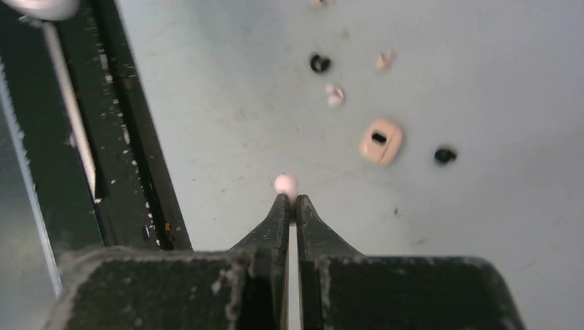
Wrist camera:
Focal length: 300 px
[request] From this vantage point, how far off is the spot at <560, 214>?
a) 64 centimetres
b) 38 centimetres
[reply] b) 38 centimetres
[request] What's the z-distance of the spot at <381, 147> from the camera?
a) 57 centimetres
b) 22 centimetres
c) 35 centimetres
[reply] c) 35 centimetres
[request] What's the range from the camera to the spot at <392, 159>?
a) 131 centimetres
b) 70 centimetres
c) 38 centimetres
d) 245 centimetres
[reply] c) 38 centimetres
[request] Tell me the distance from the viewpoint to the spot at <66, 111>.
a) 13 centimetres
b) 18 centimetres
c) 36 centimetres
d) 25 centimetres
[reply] c) 36 centimetres
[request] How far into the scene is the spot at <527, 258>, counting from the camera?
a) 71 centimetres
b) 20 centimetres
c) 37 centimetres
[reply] c) 37 centimetres
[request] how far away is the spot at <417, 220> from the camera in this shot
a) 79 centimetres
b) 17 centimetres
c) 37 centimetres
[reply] c) 37 centimetres
